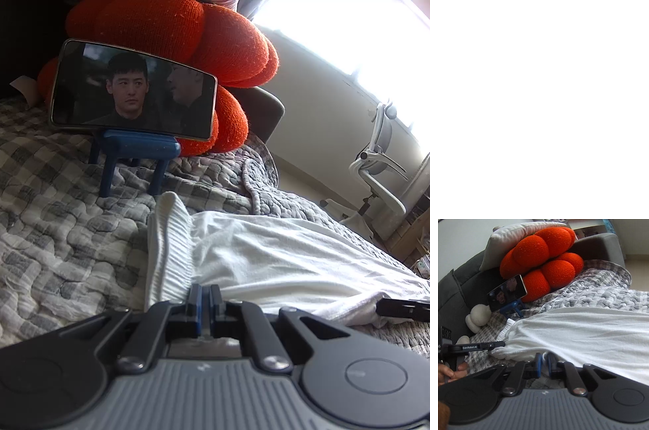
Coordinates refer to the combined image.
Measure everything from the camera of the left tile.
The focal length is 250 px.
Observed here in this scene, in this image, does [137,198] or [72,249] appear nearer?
[72,249]

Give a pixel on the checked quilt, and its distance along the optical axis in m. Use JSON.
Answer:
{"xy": [25, 215], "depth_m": 0.146}

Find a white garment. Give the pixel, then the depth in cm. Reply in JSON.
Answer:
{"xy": [273, 258], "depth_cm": 20.3}

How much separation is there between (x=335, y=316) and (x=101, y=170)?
23.9cm

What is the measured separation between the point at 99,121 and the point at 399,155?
2.56 m

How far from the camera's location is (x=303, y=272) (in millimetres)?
205

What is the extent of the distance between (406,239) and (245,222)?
2.49 meters

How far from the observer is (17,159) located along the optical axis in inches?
6.45

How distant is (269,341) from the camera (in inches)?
2.71

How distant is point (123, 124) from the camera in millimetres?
187

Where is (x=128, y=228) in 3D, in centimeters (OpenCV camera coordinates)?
(-6.9, 1.1, 18.6)

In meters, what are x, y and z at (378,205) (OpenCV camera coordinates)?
(1.680, -0.127, 2.122)

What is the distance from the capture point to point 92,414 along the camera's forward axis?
3.5cm

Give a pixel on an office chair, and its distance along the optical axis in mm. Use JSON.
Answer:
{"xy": [385, 191], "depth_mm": 1413}

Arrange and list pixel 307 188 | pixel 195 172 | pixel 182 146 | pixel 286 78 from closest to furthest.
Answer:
pixel 182 146, pixel 195 172, pixel 286 78, pixel 307 188

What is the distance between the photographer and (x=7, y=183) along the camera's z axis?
15.2 centimetres

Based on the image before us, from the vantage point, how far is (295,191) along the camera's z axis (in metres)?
1.85

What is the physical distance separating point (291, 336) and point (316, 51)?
7.414 ft

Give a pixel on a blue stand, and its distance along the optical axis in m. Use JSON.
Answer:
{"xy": [139, 145], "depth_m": 0.189}

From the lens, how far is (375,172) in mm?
1666

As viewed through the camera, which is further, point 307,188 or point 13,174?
point 307,188
